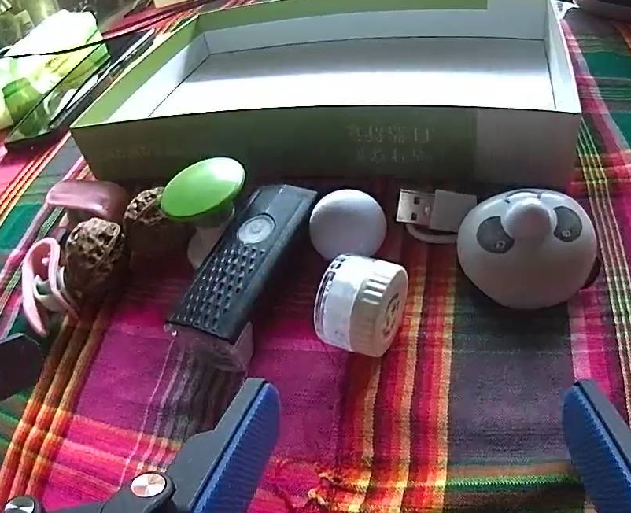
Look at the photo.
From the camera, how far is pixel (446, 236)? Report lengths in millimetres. 163 millimetres.
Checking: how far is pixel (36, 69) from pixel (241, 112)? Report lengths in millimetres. 315 millimetres.
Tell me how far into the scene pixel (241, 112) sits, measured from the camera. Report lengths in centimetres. 18.8 centimetres.
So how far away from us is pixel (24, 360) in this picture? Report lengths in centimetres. 14.6 centimetres.
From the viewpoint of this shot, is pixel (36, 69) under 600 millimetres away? Yes.
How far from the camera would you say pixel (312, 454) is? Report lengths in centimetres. 12.5 centimetres.
